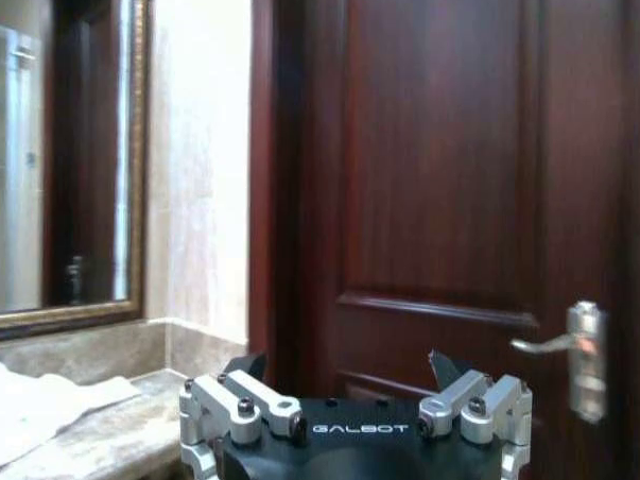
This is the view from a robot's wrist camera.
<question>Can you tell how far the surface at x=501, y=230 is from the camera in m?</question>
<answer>0.663 m.</answer>
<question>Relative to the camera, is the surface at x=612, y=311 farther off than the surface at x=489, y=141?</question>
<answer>No.</answer>
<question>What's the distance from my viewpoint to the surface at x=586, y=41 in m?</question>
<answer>0.587 m.</answer>
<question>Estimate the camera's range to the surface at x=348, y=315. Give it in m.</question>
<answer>0.850 m.</answer>
